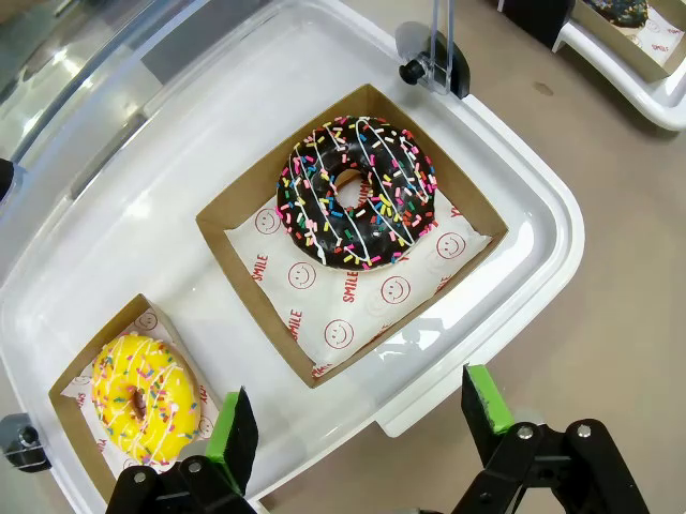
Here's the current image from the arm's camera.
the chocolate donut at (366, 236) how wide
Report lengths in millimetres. about 91 mm
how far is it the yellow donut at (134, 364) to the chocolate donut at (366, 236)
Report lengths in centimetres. about 17.0 cm
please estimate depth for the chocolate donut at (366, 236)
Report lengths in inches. about 8.3 in
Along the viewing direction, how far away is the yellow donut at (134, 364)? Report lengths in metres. about 0.224 m
